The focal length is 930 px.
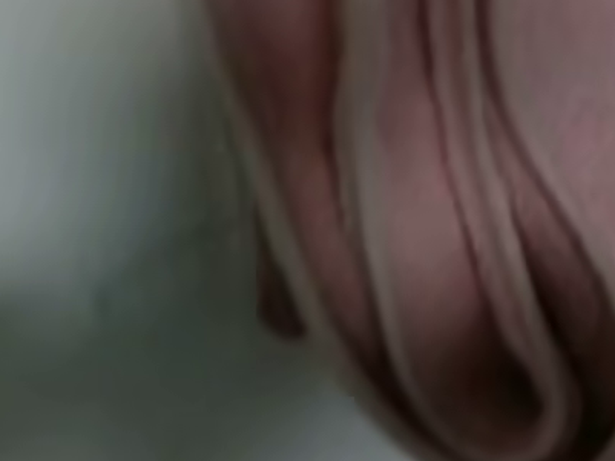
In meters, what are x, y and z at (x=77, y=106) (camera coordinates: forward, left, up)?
(0.184, 0.046, 0.025)

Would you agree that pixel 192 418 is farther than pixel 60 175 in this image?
Yes

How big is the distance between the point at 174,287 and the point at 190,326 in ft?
0.036

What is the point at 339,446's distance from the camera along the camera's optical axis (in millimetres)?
242

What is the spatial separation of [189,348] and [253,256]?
2.5 cm

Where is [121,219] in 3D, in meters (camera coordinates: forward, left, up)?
(0.194, 0.039, 0.002)

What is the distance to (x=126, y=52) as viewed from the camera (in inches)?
7.37

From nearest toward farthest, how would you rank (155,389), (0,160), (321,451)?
(0,160), (155,389), (321,451)

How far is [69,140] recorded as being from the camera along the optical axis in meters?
0.184

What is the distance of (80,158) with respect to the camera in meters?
0.186

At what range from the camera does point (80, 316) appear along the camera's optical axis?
193 mm

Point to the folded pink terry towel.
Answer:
(456,241)

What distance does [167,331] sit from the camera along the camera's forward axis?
20.6 cm

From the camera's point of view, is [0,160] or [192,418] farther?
[192,418]

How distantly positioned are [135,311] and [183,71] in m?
0.053

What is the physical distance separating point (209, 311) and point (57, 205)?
0.044m

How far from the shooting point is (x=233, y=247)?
0.209 m

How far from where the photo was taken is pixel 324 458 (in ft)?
0.790
